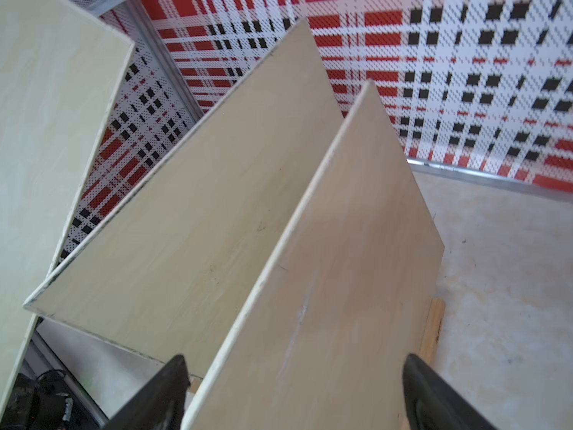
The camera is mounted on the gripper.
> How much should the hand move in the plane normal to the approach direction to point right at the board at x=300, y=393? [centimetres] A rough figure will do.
right: 1 centimetre, down: 12 centimetres
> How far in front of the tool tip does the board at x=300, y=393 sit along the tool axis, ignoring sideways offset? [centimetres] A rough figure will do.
7 centimetres
